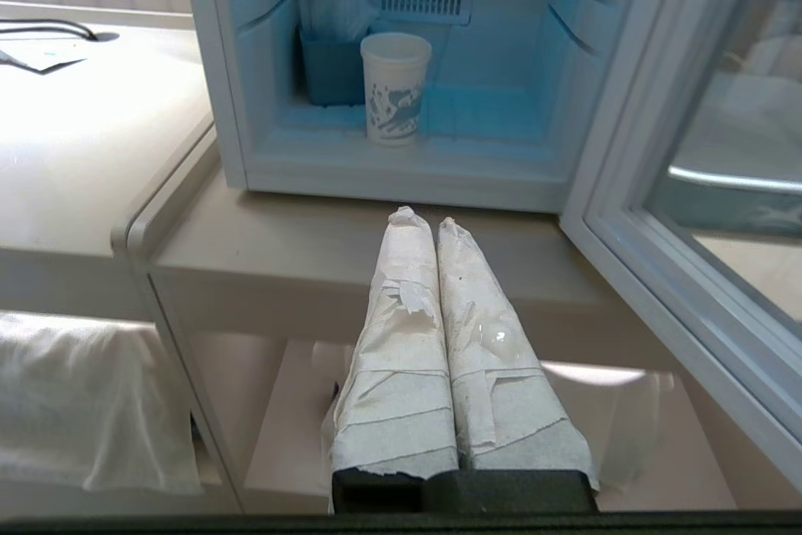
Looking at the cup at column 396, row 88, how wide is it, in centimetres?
5.9 cm
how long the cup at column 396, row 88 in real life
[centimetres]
11.4 cm
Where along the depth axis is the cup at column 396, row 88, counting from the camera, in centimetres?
46.6 cm
